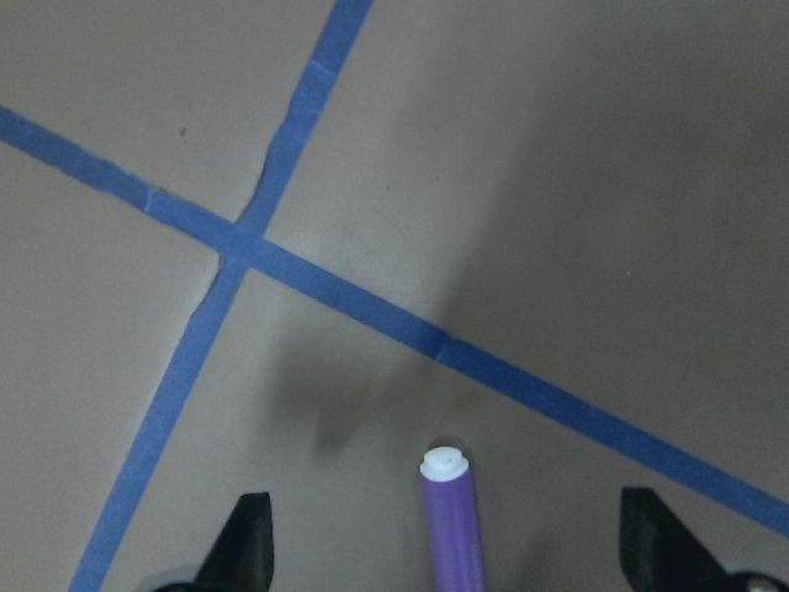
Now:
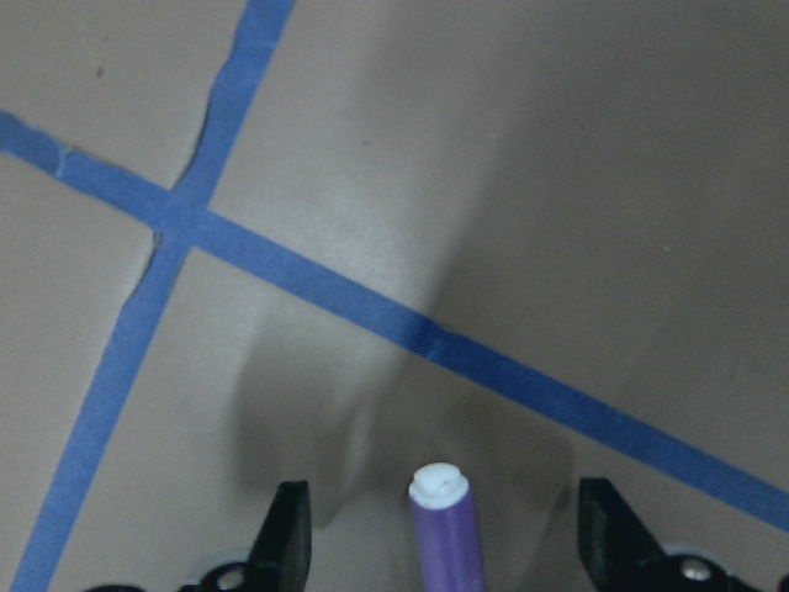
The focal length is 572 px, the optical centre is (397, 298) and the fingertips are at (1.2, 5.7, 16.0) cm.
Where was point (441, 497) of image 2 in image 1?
[446, 472]
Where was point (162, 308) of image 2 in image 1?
[223, 317]
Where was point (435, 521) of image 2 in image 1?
[441, 491]
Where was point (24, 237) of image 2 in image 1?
[115, 258]
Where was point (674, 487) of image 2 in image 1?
[641, 471]
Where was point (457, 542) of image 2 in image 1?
[459, 509]
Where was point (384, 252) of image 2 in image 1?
[401, 273]
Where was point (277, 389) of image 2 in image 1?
[314, 383]
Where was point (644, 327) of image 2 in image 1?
[611, 336]
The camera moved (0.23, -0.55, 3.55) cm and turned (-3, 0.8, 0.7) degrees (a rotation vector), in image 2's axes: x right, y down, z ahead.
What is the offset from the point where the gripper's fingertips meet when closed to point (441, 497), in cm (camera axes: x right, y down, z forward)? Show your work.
Match in image 1: (446, 472)
Lens distortion: small
With the camera's turn undone = (446, 472) rotated by (3, -0.8, -0.7) degrees = (439, 439)
Parallax in y = 439 - 497 = -58 px
Pixels from centre = 439 - 298 = 141 px
Depth = (focal length * move down - pixels from centre * move ahead) / parallax = (572 * (-0.55) - 141 * 3.55) / (-58) = (-314.6 - 500.55) / (-58) = -815.15 / (-58) = 14.1 cm
Right of the camera = (x - centre x) * depth / focal length = (441 - 397) * 14.1 / 572 = 1.1 cm
Down from the camera = (y - centre y) * depth / focal length = (497 - 298) * 14.1 / 572 = 4.9 cm
Offset = (right, down, depth) - fingertips = (1.1, 4.9, 14.1) - (1.2, 5.7, 16.0) = (-0.1, -0.8, -1.9) cm
Between the fingers? maybe
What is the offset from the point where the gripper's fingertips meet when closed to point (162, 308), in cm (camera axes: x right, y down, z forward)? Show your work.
Match in image 1: (223, 317)
Lens distortion: small
With the camera's turn undone = (223, 317) rotated by (3, -0.8, -0.7) degrees = (214, 289)
Parallax in x = 214 - 162 = 52 px
Pixels from centre = 214 - 397 = -183 px
Depth = (focal length * move right - pixels from centre * move ahead) / parallax = (572 * 0.23 - (-183) * 3.55) / 52 = (131.56 - (-649.65)) / 52 = 781.21 / 52 = 15.0 cm
Right of the camera = (x - centre x) * depth / focal length = (162 - 397) * 15.0 / 572 = -6.2 cm
Down from the camera = (y - centre y) * depth / focal length = (308 - 298) * 15.0 / 572 = 0.3 cm
Offset = (right, down, depth) - fingertips = (-6.2, 0.3, 15.0) - (1.2, 5.7, 16.0) = (-7.4, -5.4, -1.0) cm
Between the fingers? no
